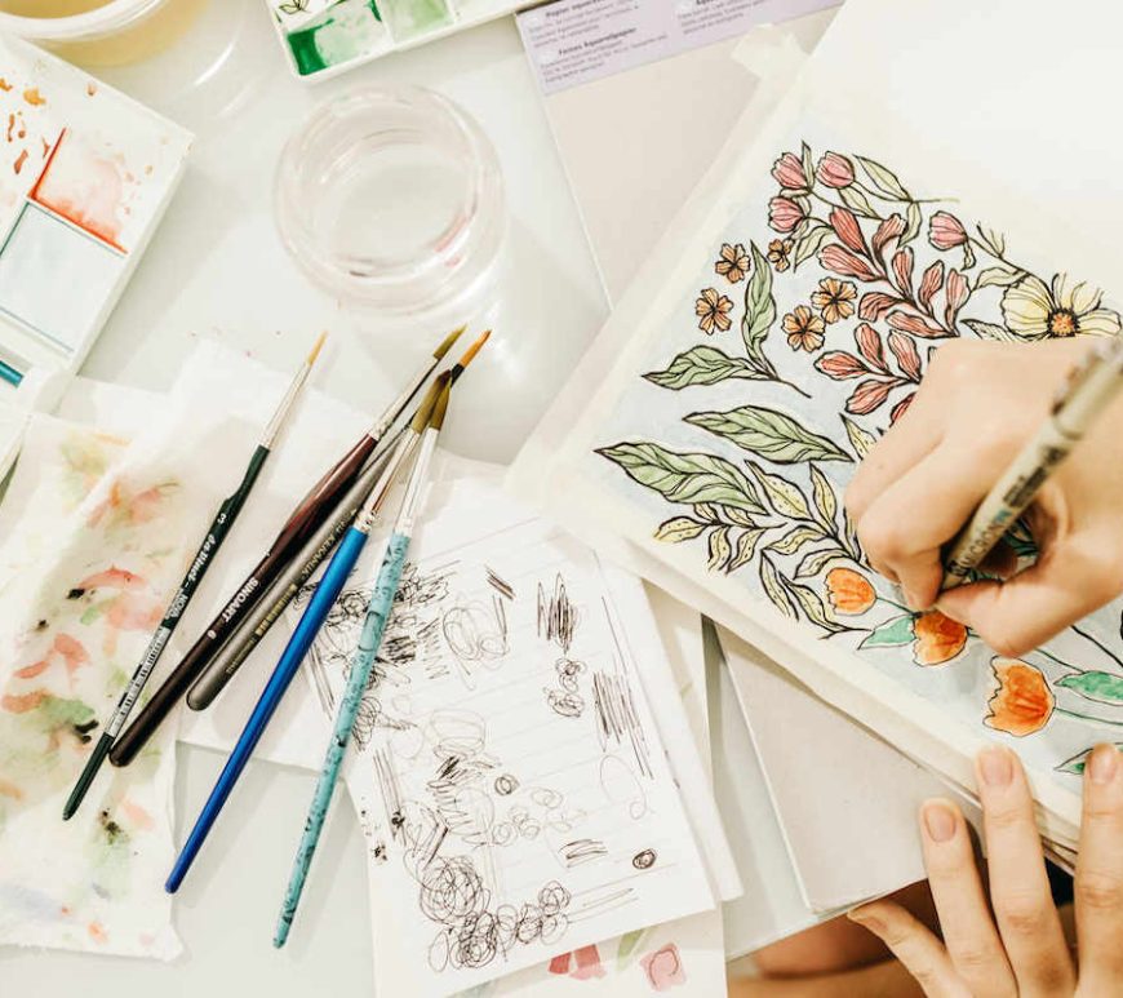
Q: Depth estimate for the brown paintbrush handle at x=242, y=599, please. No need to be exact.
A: Looks like 45 centimeters.
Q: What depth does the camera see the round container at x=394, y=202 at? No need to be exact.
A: It's 46 centimeters away.
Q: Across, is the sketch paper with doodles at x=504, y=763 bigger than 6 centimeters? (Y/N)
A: Y
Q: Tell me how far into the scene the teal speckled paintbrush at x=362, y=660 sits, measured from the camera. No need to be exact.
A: Roughly 45 centimeters from the viewpoint.
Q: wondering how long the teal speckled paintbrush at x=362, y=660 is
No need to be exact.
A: Somewhere around 20 centimeters.
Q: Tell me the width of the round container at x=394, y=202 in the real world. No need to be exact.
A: roughly 8 centimeters
